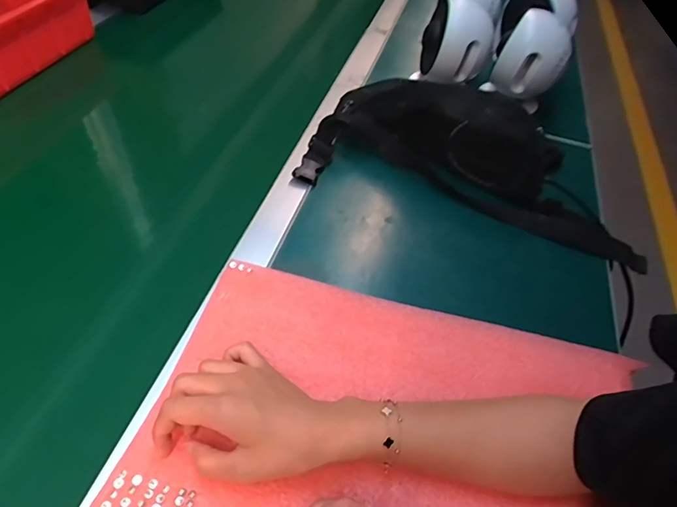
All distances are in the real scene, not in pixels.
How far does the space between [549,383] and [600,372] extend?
0.162 ft

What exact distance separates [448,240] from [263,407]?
0.960ft

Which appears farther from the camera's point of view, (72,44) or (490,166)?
(72,44)

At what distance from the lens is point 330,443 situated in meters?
0.308

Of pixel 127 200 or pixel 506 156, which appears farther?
pixel 127 200

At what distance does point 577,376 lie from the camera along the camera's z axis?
1.324 ft

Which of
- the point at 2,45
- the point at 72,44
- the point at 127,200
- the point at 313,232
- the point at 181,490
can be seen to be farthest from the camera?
the point at 127,200

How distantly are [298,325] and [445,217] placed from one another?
0.230 metres

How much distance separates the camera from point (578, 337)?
0.518m

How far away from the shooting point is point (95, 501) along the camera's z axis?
0.308 meters

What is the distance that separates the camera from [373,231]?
1.700 feet

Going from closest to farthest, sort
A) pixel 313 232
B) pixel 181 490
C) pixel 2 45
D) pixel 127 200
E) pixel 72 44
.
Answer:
pixel 181 490
pixel 313 232
pixel 2 45
pixel 72 44
pixel 127 200

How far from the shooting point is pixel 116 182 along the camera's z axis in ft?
3.308

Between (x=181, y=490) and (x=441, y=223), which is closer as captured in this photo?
(x=181, y=490)

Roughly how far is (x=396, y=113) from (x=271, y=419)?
41.8 centimetres

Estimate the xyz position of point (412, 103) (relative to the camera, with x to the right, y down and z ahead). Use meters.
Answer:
(0.092, -0.185, 0.577)

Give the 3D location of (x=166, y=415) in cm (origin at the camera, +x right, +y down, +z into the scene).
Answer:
(-11.5, 10.9, 31.2)

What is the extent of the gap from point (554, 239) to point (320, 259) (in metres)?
0.270

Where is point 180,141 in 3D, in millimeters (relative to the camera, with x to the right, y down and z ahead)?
(-521, -370, 1541)

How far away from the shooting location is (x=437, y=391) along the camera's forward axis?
38.7 centimetres

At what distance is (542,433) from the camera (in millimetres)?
319

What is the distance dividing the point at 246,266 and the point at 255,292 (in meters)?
0.032

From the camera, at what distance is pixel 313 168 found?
0.559m
